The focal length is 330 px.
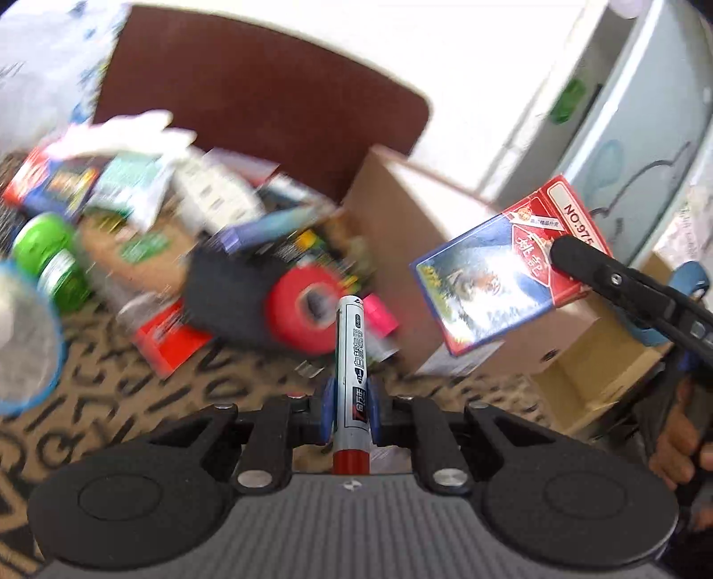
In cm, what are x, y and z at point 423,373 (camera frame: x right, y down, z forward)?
(6.8, 6.7, 30.9)

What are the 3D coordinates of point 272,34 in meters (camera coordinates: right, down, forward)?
(-0.108, -0.360, 0.325)

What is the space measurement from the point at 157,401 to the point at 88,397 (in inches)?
2.05

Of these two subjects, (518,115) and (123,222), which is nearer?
(123,222)

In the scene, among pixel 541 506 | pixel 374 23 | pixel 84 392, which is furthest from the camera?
pixel 374 23

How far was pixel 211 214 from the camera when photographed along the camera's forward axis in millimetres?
286

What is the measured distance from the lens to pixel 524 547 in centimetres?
3.7

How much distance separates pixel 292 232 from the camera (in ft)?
1.031

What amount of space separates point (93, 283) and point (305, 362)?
0.189 meters

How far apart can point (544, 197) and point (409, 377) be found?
217 millimetres

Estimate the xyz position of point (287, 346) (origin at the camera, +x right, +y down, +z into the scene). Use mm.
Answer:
(-51, 33, 254)

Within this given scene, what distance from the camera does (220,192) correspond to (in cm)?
30.3

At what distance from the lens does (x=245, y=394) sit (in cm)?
22.8

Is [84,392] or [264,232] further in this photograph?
[264,232]

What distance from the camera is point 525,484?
5.3cm

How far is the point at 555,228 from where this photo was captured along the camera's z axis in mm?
139

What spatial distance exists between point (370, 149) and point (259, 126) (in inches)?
6.47

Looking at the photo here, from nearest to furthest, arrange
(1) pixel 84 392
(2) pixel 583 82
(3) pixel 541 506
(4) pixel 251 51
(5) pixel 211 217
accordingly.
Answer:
(3) pixel 541 506
(1) pixel 84 392
(5) pixel 211 217
(4) pixel 251 51
(2) pixel 583 82

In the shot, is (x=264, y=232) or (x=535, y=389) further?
(x=535, y=389)

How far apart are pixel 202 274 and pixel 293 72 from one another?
333mm

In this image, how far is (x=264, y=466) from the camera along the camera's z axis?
6.3 centimetres

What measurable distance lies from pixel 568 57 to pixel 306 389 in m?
0.762

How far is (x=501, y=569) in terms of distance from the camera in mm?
34
